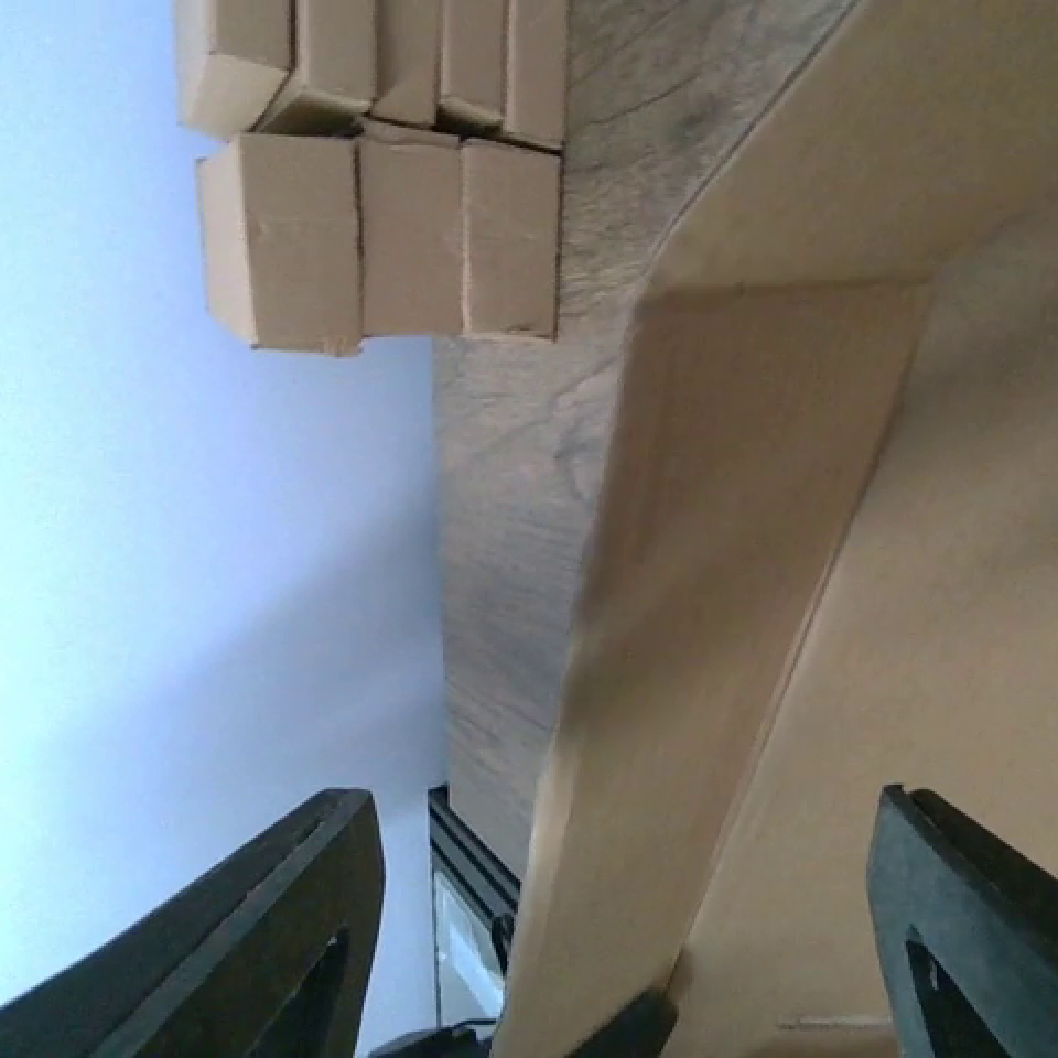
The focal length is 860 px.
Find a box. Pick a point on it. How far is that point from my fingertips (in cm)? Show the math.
Where the fingertips would meet: at (627, 839), depth ≈ 9.5 cm
Box: at (276, 192), depth ≈ 38.1 cm
Forward = object depth − fingertip depth = 38.1 − 9.5 = 28.6 cm
Right of the fingertips ≈ -15.2 cm
Down from the fingertips ≈ -18.4 cm
Distance = √(forward² + right² + down²) = √(28.6² + (-15.2)² + (-18.4)²) = 37.2 cm
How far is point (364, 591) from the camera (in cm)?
69.1
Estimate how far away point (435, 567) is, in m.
0.719
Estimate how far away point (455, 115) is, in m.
0.420
